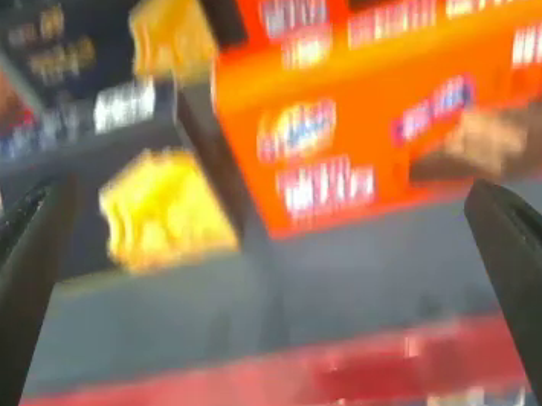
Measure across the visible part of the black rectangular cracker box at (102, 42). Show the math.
True size ≈ 15.8 cm
Edges: (21, 70), (200, 9)
Apparent size = sqrt((200 - 21)^2 + (70 - 9)^2) = 189 px
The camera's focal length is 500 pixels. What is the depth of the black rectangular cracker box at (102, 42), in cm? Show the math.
Distance = focal length * true size / apparent size = 500 * 15.8 / 189 = 41.8 cm
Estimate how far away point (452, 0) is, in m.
0.213
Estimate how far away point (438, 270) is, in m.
0.252
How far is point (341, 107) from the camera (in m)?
0.228
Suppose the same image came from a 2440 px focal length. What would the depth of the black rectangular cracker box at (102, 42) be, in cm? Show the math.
Distance = focal length * true size / apparent size = 2440 * 15.8 / 189 = 204.0 cm
